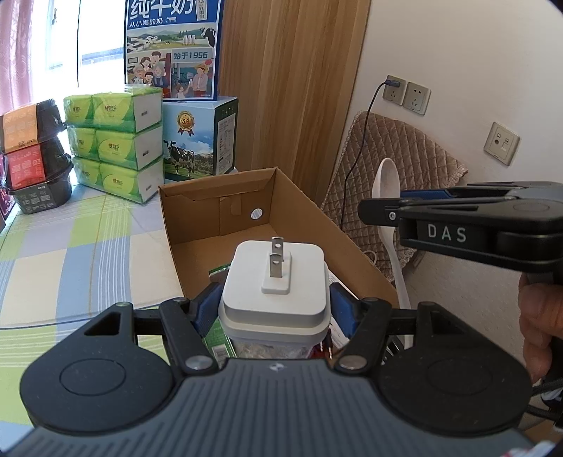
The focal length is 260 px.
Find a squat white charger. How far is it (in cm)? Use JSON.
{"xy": [276, 295], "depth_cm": 12.9}
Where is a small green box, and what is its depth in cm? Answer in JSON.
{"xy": [83, 141], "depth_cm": 47.9}
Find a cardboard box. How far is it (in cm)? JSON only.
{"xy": [210, 214], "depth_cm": 45.8}
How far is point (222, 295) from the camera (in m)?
0.130
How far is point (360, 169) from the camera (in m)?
0.833
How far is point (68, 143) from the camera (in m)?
0.490
